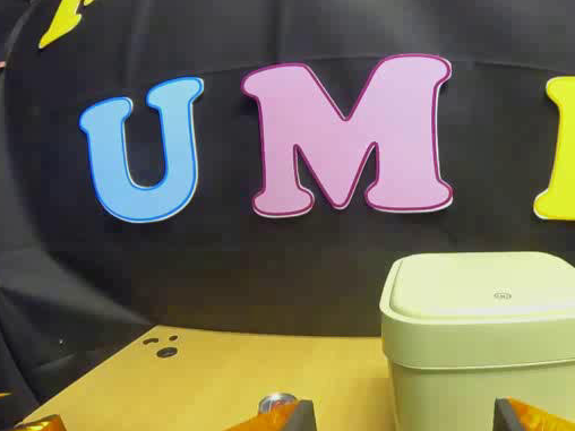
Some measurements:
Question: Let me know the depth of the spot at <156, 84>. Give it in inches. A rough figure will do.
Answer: 26

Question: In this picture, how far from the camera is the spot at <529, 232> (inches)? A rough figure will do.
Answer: 21

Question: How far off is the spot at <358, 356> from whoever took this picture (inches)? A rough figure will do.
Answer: 26

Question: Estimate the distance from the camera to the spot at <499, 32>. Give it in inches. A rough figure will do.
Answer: 18

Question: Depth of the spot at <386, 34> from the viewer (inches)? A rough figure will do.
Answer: 21

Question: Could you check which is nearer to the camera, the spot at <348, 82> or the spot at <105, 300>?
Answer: spot at <348, 82>

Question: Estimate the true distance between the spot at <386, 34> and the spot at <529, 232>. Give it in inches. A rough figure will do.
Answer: 19

